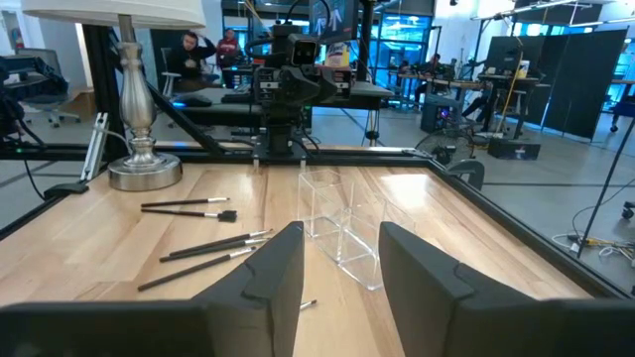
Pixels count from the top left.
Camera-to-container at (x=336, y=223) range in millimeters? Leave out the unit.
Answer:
503
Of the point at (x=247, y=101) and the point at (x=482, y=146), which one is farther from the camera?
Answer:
point at (x=482, y=146)
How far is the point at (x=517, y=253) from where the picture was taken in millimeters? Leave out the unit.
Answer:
451
